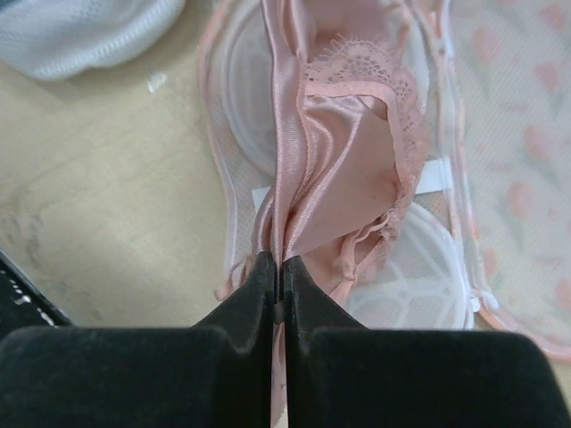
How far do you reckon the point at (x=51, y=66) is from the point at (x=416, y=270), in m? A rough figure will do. 0.30
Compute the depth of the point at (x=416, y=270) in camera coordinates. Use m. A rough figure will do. 0.29
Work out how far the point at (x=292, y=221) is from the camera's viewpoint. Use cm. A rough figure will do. 14
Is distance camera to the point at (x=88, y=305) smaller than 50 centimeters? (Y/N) Y.
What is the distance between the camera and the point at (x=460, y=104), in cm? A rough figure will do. 29
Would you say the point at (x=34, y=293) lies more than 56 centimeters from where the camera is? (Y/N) N.
